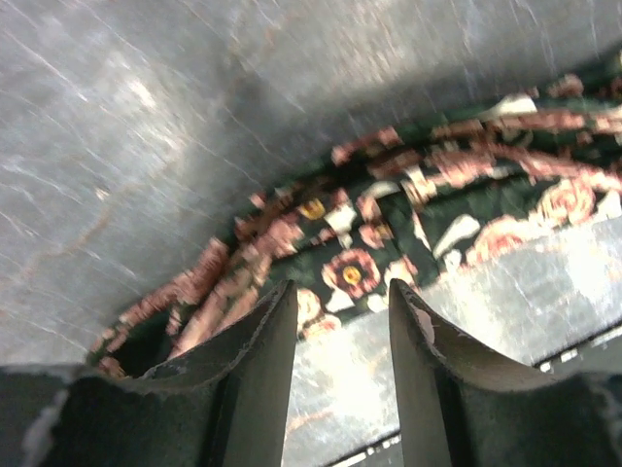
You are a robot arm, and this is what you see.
Prompt: which one is more distant the spot at pixel [501, 223] or the spot at pixel [520, 20]
Response: the spot at pixel [501, 223]

Prompt: Between the spot at pixel [411, 292] and the spot at pixel [225, 237], which is nearer the lens?
Response: the spot at pixel [411, 292]

Prompt: What's the straight distance from the spot at pixel [225, 237] over to the spot at pixel [520, 20]?
Response: about 14.0 cm

Prompt: how far away is the spot at pixel [63, 256] from the camera in this shot
Response: about 17.0 cm

Prompt: How do the spot at pixel [174, 200] and the spot at pixel [10, 53] compare, which is closer to the camera?
Response: the spot at pixel [10, 53]

Prompt: Say how far the spot at pixel [63, 256] is from the spot at pixel [174, 200].
Response: about 4.9 cm

